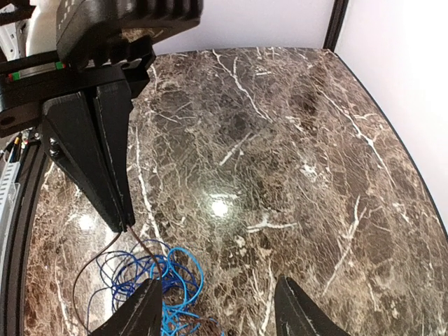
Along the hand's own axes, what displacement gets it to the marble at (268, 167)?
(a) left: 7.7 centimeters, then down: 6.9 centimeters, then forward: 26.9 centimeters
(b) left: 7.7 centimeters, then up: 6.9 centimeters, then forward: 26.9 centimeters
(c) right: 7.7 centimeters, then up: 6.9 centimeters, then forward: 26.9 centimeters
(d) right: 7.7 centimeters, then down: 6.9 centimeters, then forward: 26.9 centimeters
(d)
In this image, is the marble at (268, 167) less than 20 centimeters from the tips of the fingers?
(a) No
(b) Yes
(a)
